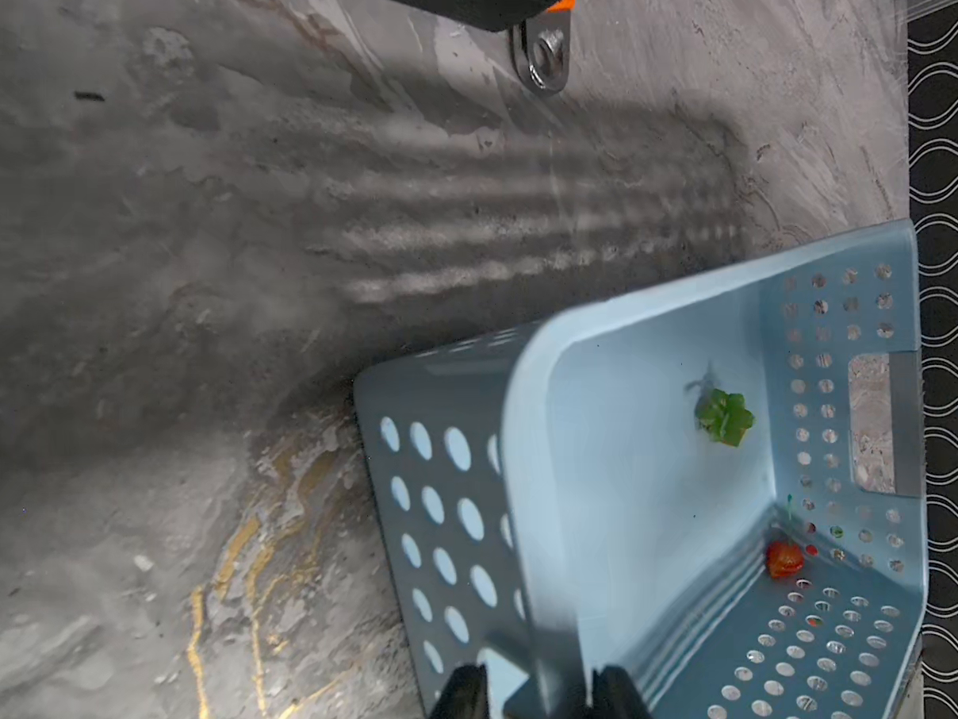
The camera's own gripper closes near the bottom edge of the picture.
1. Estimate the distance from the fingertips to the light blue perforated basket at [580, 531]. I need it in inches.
4.8
